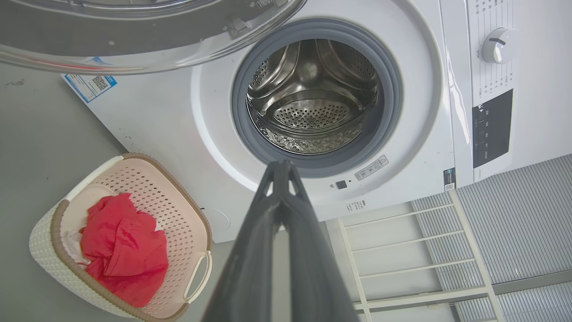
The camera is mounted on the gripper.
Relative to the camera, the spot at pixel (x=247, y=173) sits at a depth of fifty-six centimetres.
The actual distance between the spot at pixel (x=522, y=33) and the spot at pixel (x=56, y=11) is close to sixty-three centimetres.
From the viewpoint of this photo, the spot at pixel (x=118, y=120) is fifty centimetres away.
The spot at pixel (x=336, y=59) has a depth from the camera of seventy-three centimetres.
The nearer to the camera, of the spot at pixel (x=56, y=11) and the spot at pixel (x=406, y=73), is the spot at pixel (x=56, y=11).
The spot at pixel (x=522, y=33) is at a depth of thirty-four centimetres.
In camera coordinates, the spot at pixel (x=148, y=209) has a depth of fifty-four centimetres.
